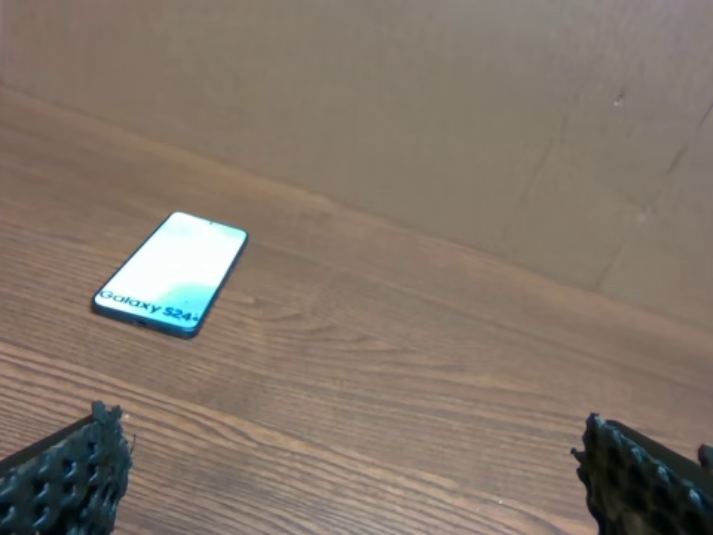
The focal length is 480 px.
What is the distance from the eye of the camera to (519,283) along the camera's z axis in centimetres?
58.5

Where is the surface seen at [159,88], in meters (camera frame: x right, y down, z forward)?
(-0.240, -0.219, 0.588)

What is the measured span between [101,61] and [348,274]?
40.8 cm

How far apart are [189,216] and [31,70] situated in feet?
1.12

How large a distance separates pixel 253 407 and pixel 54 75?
536 mm

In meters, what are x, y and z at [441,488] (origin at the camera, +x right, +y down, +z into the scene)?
(0.053, 0.137, 0.298)

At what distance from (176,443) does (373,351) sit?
16.9 cm

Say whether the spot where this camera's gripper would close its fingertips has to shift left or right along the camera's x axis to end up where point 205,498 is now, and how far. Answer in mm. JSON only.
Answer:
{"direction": "left", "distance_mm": 78}

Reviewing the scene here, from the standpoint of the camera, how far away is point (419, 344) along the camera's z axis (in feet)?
1.38

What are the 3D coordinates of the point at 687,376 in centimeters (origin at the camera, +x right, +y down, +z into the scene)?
(36.0, 11.9, 51.8)

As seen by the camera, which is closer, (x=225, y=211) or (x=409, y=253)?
(x=225, y=211)

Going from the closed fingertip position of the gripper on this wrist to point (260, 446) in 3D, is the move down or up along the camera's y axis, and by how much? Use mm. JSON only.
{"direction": "down", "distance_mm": 72}

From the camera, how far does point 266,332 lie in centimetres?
37.1

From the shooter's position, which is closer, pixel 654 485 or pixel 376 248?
pixel 654 485

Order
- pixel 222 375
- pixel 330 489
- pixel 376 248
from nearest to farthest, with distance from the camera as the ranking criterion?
pixel 330 489, pixel 222 375, pixel 376 248

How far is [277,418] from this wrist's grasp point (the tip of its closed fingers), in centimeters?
22.4

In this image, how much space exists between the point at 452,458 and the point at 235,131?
46.1 cm

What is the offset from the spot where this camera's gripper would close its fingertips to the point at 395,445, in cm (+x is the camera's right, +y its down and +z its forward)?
(2.6, 8.3, 22.1)

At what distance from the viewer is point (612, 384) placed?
0.46 meters

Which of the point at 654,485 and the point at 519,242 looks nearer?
the point at 654,485

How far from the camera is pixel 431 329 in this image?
17.41 inches

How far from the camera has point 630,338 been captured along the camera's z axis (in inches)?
21.85

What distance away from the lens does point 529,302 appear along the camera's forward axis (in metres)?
0.55

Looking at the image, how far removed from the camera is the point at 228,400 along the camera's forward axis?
0.30m

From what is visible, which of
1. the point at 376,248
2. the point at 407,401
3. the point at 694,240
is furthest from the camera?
the point at 694,240

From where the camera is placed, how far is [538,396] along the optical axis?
407 mm

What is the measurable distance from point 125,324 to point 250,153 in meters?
0.34
